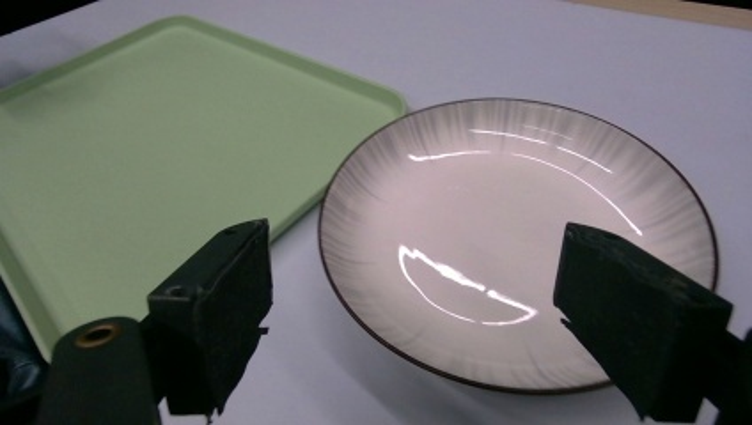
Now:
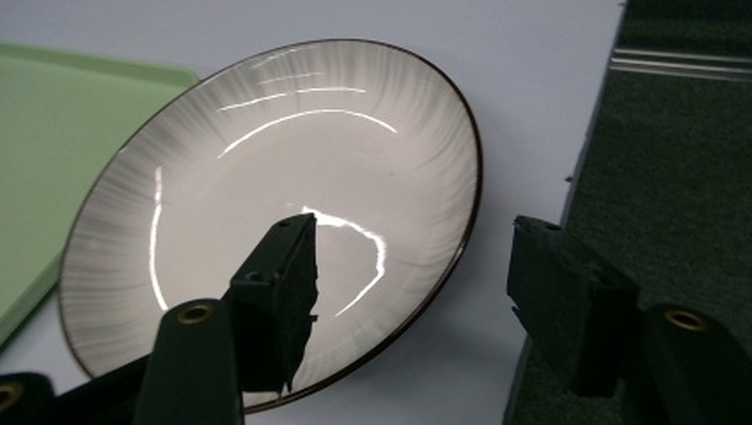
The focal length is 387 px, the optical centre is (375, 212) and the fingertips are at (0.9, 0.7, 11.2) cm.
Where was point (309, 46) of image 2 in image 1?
[529, 105]
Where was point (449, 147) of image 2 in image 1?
[665, 223]
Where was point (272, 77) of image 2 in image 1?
[485, 118]
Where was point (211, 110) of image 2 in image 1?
[427, 132]
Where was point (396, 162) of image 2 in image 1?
[599, 220]
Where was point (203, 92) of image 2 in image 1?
[426, 117]
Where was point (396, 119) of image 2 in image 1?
[602, 183]
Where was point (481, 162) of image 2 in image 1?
[716, 246]
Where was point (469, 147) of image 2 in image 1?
[697, 230]
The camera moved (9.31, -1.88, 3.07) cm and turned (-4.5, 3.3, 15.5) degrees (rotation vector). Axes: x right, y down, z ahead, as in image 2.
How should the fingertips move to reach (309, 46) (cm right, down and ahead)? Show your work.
Same point in image 1: (529, 105)
Lens distortion: small
Without the rotation = (529, 105) rotated by (4.5, -3.3, -15.5) degrees = (470, 39)
Shift in x = 470 - 309 = 161 px
Pixels from centre = 470 - 375 = 95 px
Depth = (focal length × move right - pixels from centre × move ahead) / shift = (387 × 9.31 - 95 × 3.07) / 161 = (3602.97 - 291.65) / 161 = 3311.32 / 161 = 20.6 cm
Right of the camera = (x - centre x) × depth / focal length = (309 - 375) × 20.6 / 387 = -3.5 cm
Down from the camera = (y - centre y) × depth / focal length = (46 - 212) × 20.6 / 387 = -8.8 cm
From the fingertips = (right, down, depth) - fingertips = (-3.5, -8.8, 20.6) - (0.9, 0.7, 11.2) = (-4.4, -9.5, 9.4) cm
Between the fingers? no
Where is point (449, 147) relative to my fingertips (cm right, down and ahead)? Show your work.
Same point in image 1: (665, 223)
Lens distortion: small
Without the rotation = (665, 223) rotated by (4.5, -3.3, -15.5) degrees = (623, 121)
Shift in x = 623 - 449 = 174 px
Pixels from centre = 623 - 375 = 248 px
Depth = (focal length × move right - pixels from centre × move ahead) / shift = (387 × 9.31 - 248 × 3.07) / 174 = (3602.97 - 761.36) / 174 = 2841.61 / 174 = 16.3 cm
Right of the camera = (x - centre x) × depth / focal length = (449 - 375) × 16.3 / 387 = 3.1 cm
Down from the camera = (y - centre y) × depth / focal length = (147 - 212) × 16.3 / 387 = -2.7 cm
From the fingertips = (right, down, depth) - fingertips = (3.1, -2.7, 16.3) - (0.9, 0.7, 11.2) = (2.2, -3.4, 5.1) cm
Between the fingers? no
